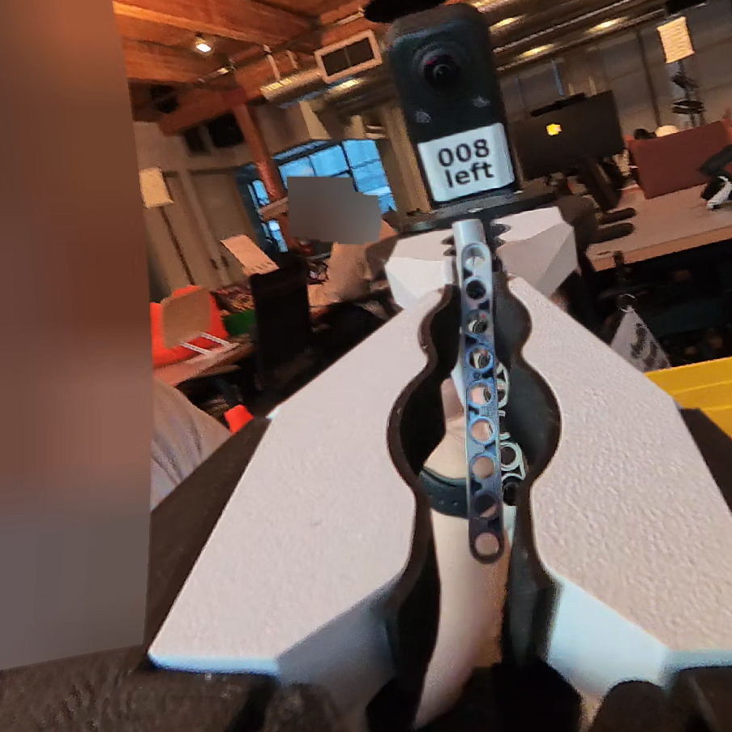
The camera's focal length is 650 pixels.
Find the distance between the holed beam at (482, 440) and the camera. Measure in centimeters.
That's 14.3 centimeters.
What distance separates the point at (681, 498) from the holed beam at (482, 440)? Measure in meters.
That's roughly 0.068 meters.
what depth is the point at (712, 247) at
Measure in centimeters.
About 155.0 centimeters.
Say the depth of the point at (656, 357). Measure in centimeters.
About 167.5 centimeters.
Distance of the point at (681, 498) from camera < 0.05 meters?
no
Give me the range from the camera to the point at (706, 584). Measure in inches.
Its depth is about 2.6 inches.
